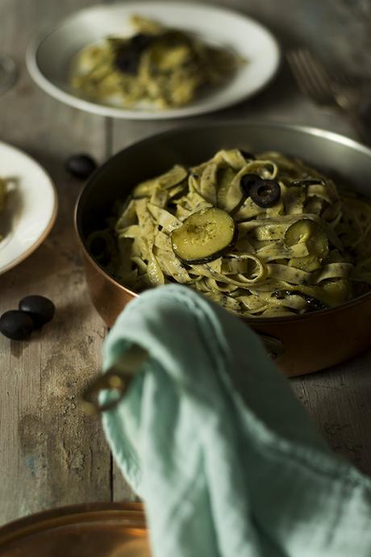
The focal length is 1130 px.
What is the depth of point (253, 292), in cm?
74.0
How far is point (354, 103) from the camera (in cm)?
99.5
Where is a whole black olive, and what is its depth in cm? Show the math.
Location: (38, 309)
Opposite edges: (22, 299), (52, 318)
Span in pixels = √((52 - 22)² + (318 - 299)²) = 36 px
True span ≈ 2.4 cm
Depth = focal length · true span / span in pixels = 1130 · 2.4 / 36 = 75.3 cm
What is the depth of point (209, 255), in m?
0.727
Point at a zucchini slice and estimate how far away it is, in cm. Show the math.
Location: (204, 236)
Opposite edges: (174, 252), (233, 220)
Span in pixels = √((233 - 174)² + (252 - 220)²) = 67 px
True span ≈ 4.3 cm
Depth = focal length · true span / span in pixels = 1130 · 4.3 / 67 = 72.5 cm
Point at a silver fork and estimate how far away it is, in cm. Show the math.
Location: (322, 81)
Opposite edges: (286, 54), (355, 107)
Span in pixels = √((355 - 286)² + (107 - 54)²) = 87 px
True span ≈ 7.8 cm
Depth = focal length · true span / span in pixels = 1130 · 7.8 / 87 = 101.3 cm
